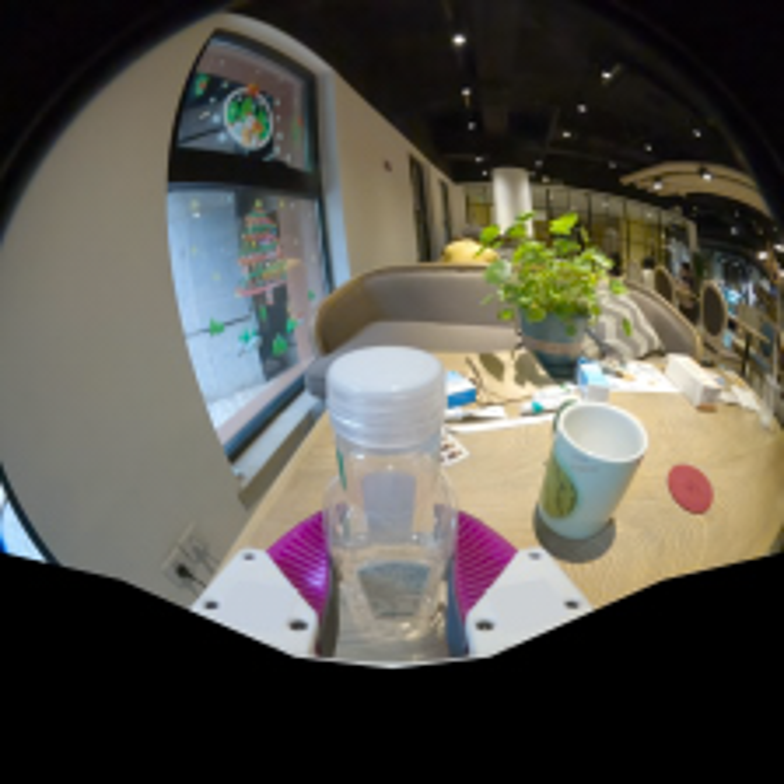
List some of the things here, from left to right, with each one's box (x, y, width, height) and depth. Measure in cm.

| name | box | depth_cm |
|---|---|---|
| gray sofa | [304, 262, 396, 137] | 145.5 |
| blue and white box | [444, 371, 32, 39] | 43.1 |
| green potted plant | [480, 214, 146, 164] | 43.1 |
| white mug | [539, 402, 109, 137] | 23.4 |
| blue and white box | [578, 360, 31, 42] | 38.3 |

